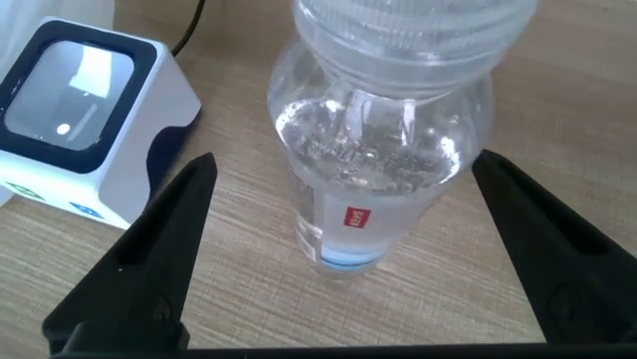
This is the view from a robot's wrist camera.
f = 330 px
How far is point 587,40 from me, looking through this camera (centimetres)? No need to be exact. 29 cm
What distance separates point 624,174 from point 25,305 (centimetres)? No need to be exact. 42 cm
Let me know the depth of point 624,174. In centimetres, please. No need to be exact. 24 cm
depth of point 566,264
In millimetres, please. 72 mm
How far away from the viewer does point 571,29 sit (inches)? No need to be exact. 12 in
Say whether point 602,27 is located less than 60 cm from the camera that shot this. yes
